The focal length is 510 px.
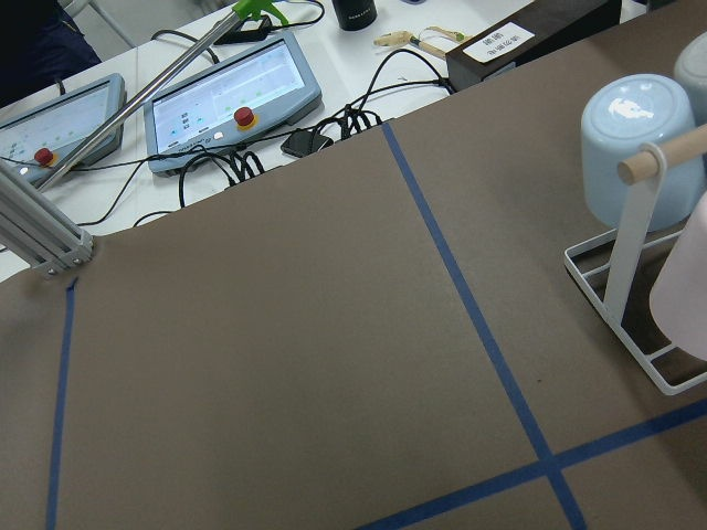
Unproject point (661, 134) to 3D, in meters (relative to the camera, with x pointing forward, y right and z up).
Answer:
(0.286, 0.172, 0.073)

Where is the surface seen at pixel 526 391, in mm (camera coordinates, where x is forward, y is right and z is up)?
(380, 127, -95)

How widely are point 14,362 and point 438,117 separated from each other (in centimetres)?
53.1

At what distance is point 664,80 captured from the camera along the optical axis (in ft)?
0.98

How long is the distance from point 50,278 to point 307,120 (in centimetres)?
42.5

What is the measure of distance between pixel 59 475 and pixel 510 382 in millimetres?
399

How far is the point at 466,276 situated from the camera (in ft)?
1.47

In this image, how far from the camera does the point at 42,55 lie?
1290mm

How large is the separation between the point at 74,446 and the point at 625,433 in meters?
0.46

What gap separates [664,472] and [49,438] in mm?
509

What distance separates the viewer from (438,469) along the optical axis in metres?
0.37

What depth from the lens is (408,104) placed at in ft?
2.50

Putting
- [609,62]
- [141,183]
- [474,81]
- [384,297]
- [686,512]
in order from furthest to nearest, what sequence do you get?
[141,183] > [474,81] > [609,62] > [384,297] > [686,512]

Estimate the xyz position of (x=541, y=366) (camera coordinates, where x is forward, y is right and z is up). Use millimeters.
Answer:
(388, 142, -78)

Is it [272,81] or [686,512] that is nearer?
[686,512]

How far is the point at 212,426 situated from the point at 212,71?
0.69 meters

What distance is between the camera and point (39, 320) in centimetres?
56.9

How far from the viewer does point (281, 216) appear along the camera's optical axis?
55.5 centimetres

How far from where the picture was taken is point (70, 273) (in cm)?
59.3

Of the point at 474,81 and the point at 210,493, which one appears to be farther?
the point at 474,81

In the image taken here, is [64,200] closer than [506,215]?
No

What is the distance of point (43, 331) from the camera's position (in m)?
0.56

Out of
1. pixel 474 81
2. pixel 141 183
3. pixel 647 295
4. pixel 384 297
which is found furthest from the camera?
pixel 141 183
